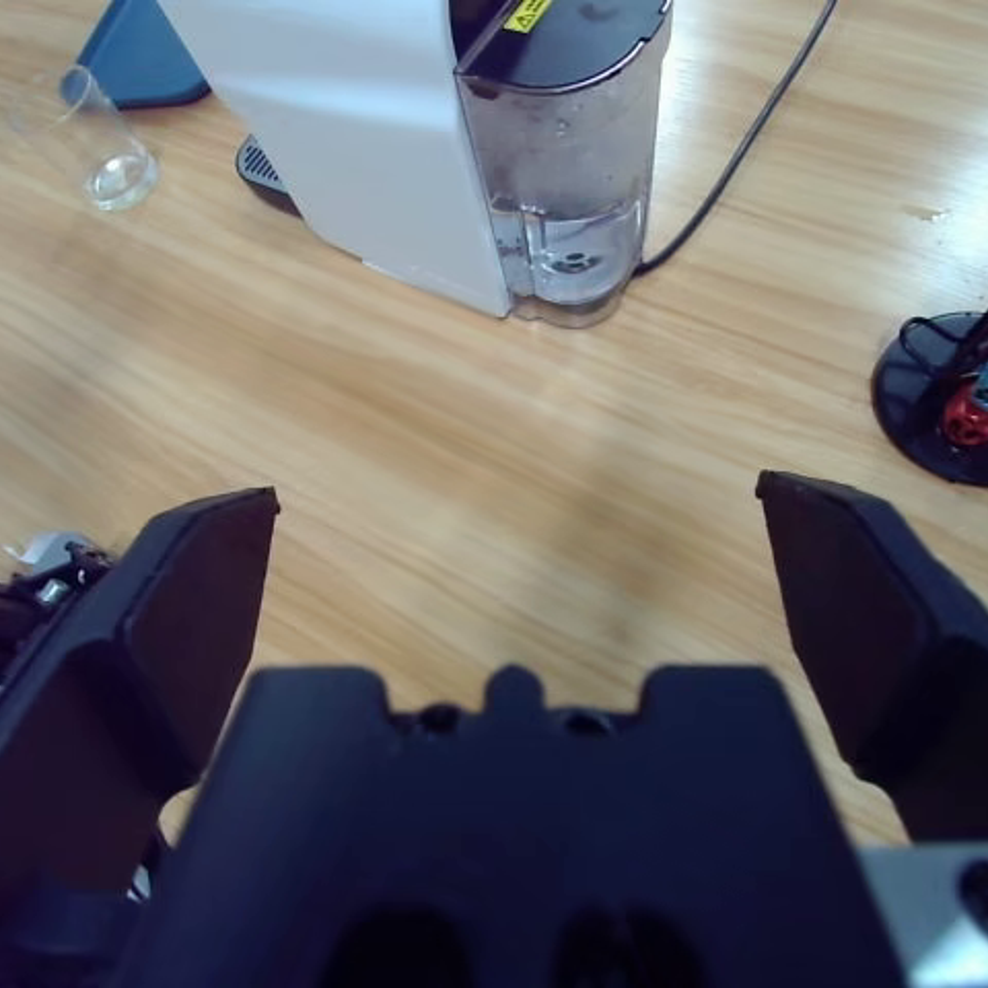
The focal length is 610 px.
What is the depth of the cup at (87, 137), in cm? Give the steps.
True span ≈ 6.5 cm
Endpoints: (58, 167), (116, 109)
Apparent span = √((116 − 58)² + (167 − 109)²) = 82 px
Depth = focal length × true span / apparent span = 610 × 6.5 / 82 = 48.4 cm
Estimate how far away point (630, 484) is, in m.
0.37
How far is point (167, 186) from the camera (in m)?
0.52
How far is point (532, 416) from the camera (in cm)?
39.4
